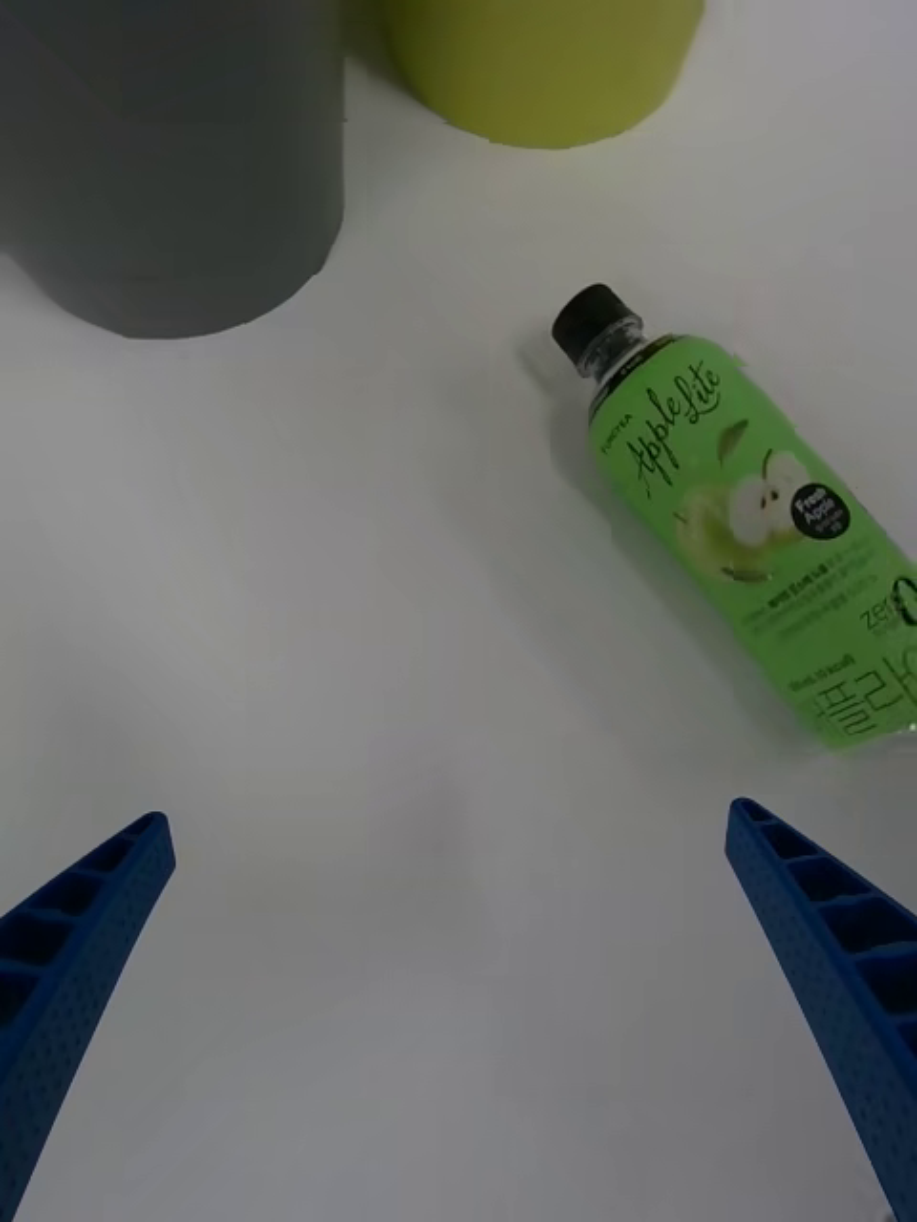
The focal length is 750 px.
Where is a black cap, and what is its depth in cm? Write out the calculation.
Location: (593, 312)
Opposite edges: (558, 343), (620, 300)
Apparent size = √((620 − 558)² + (343 − 300)²) = 75 px
True size ≈ 2.9 cm
Distance from the camera = focal length × true size / apparent size = 750 × 2.9 / 75 = 29.0 cm
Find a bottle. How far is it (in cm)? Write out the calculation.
Location: (791, 558)
Opposite edges: (682, 564), (816, 456)
Apparent size = √((816 − 682)² + (564 − 456)²) = 172 px
True size ≈ 6.0 cm
Distance from the camera = focal length × true size / apparent size = 750 × 6.0 / 172 = 26.2 cm
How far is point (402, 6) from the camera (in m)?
0.344
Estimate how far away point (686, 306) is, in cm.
35.2
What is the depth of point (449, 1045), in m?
0.260
